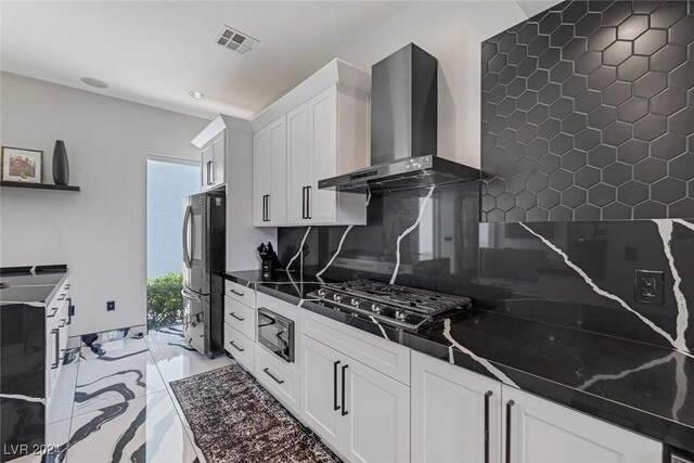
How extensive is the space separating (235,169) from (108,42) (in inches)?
53.9

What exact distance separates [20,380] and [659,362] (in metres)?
2.98

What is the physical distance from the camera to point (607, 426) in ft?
2.52

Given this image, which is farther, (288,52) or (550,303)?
(288,52)

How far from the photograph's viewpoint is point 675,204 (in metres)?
1.09

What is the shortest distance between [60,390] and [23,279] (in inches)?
38.9

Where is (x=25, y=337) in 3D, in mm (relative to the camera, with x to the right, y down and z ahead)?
(-1845, 610, 1750)

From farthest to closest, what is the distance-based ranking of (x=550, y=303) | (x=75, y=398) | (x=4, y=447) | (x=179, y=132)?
(x=179, y=132), (x=75, y=398), (x=4, y=447), (x=550, y=303)

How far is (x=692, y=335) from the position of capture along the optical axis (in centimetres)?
106

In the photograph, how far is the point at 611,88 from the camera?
1.24 meters

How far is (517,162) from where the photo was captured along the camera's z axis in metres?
1.52

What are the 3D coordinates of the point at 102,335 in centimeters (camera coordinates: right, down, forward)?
(-273, 116, 340)

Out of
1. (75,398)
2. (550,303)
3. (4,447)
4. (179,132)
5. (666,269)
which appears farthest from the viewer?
(179,132)

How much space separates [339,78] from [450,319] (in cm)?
167

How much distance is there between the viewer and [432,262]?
74.4 inches

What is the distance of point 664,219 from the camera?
1.11 meters

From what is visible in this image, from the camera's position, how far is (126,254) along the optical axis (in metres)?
3.59

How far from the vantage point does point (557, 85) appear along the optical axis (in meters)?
1.40

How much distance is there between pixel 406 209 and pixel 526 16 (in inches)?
46.2

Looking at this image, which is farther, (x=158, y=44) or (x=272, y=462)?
(x=158, y=44)

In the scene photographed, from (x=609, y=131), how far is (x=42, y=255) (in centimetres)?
462

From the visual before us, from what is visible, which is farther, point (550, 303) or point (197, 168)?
point (197, 168)

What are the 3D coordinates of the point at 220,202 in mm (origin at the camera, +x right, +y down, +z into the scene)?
(-1238, -287, 2988)
